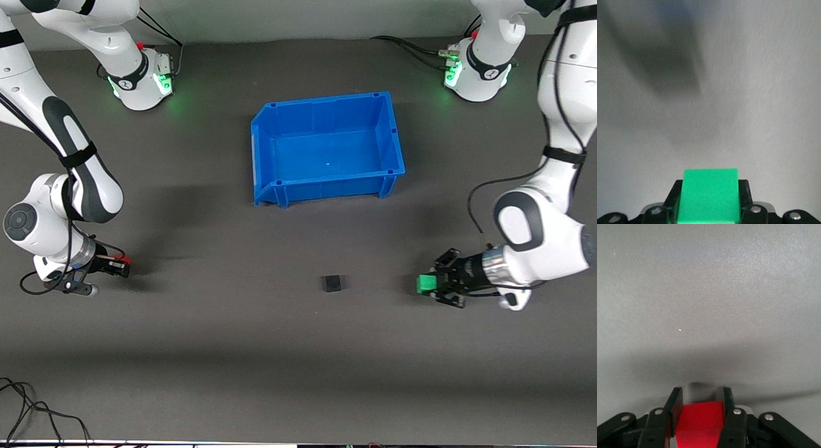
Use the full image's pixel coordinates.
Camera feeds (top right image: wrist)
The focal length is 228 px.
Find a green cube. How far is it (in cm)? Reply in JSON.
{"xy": [709, 205], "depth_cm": 12.9}
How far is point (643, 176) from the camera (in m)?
0.268
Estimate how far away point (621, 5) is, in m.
0.140
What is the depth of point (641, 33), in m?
0.153
